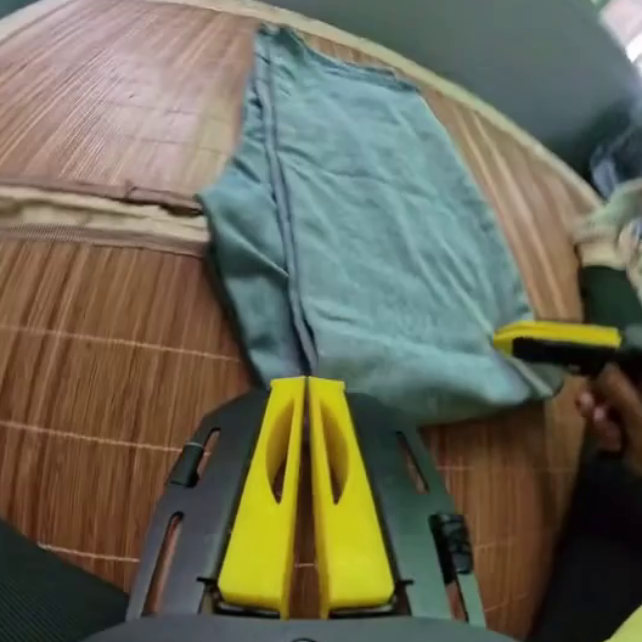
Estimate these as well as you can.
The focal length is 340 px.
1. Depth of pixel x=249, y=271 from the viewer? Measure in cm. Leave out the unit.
23.8
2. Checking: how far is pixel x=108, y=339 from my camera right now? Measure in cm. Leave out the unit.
19.5
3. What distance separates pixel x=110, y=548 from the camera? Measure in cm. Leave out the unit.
14.2
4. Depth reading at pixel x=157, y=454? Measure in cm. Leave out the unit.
17.7
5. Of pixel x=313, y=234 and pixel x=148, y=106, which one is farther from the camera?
pixel x=148, y=106
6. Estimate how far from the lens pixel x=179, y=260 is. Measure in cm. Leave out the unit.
23.6
